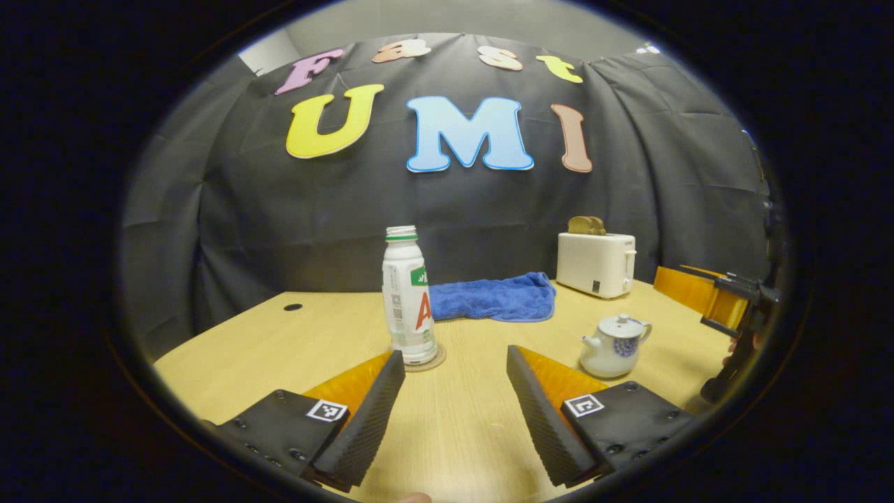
Where should a highlight box go to cover the teapot lid, right or left?
Right
Counting items across the picture from one side, which side, left or right, should you count from for the bottle at column 405, row 278 to be counted after the teapot lid?
Right
